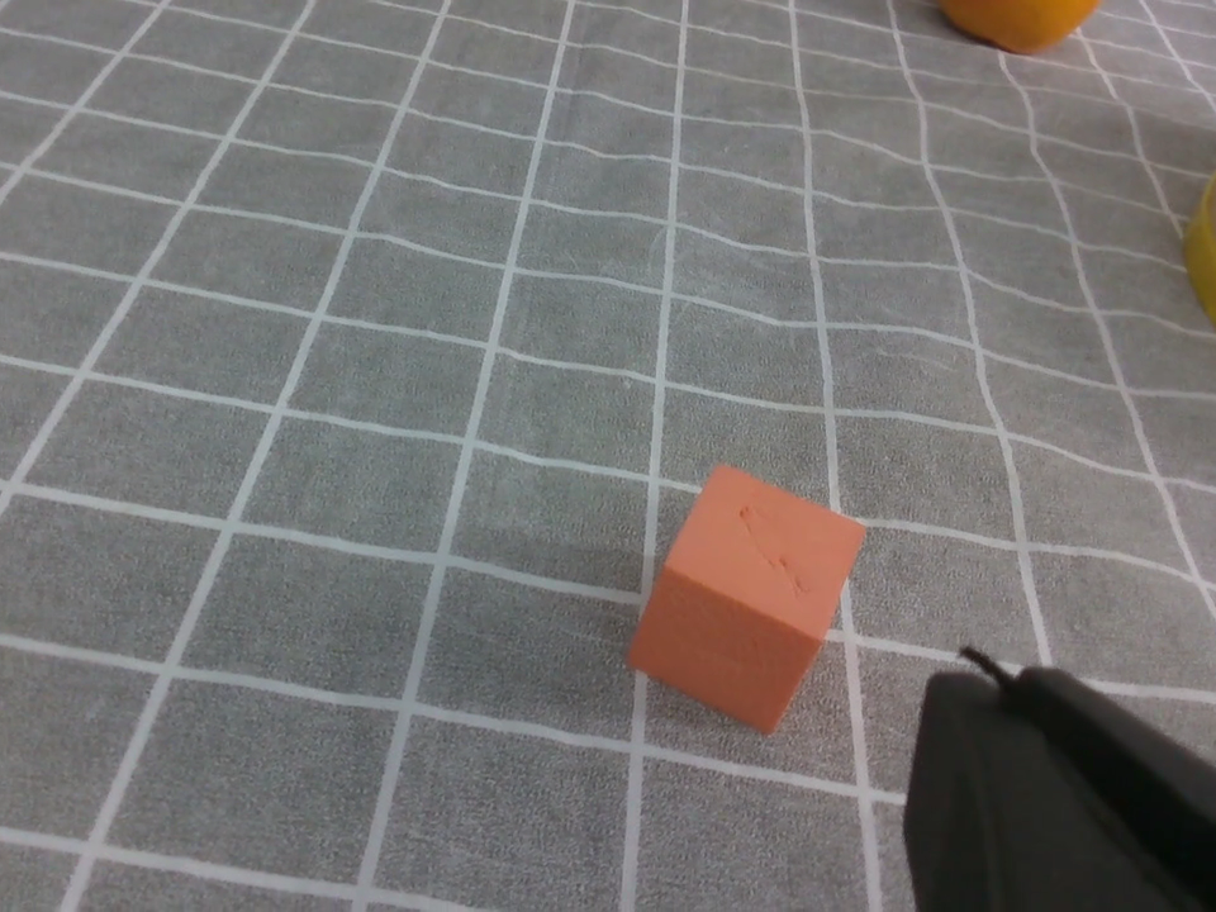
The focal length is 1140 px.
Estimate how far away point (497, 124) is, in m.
0.40
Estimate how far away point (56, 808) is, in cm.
20.2
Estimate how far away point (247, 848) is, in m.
0.20
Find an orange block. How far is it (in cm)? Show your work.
Pixel: (749, 595)
Endpoints: (695, 698), (796, 497)
Span in pixels = √((796 − 695)² + (698 − 497)²) = 225 px
Physical span ≈ 4.6 cm
Distance = focal length × physical span / span in pixels = 1140 × 4.6 / 225 = 23.3 cm
